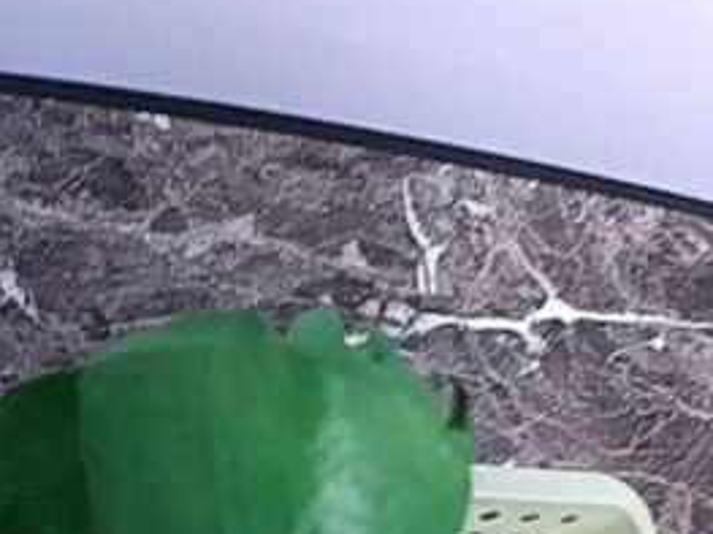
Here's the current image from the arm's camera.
Please identify which of pixel column 703, row 258 and pixel column 380, row 500 is nearest the camera.
Pixel column 380, row 500
Between pixel column 380, row 500 and pixel column 703, row 258, how far is it?
0.494 metres
From the camera's point of view, which is nearer: pixel column 605, row 429 or pixel column 250, row 77?
Pixel column 605, row 429
In this picture, how far from the camera is pixel column 516, row 304?
0.443 metres
Compute the depth of pixel column 605, row 245 in camera coordinates.
0.488 metres
Pixel column 516, row 304 to pixel column 605, row 429, how far?
0.074 metres
How far from the camera would you say pixel column 502, row 340 is?
0.426 metres
